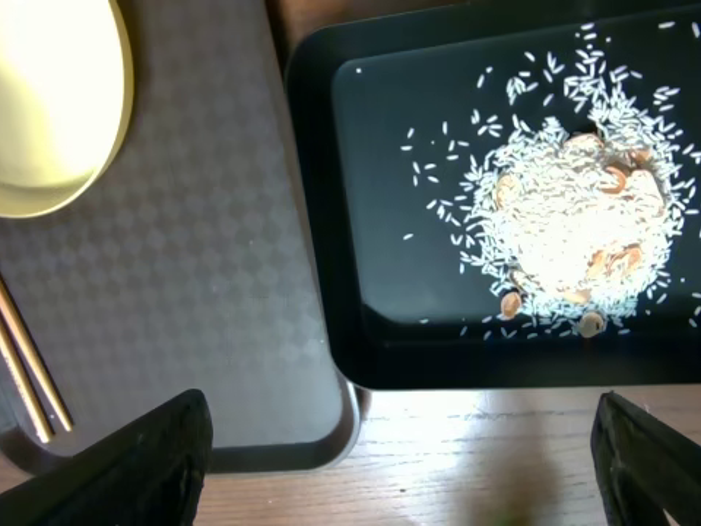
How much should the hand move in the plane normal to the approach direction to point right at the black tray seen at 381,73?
0.9 centimeters left; 5.7 centimeters up

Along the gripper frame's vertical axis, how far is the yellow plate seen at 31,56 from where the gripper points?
6.6 centimeters up

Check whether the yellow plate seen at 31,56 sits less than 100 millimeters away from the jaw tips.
no

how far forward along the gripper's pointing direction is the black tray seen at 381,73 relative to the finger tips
20.1 centimeters

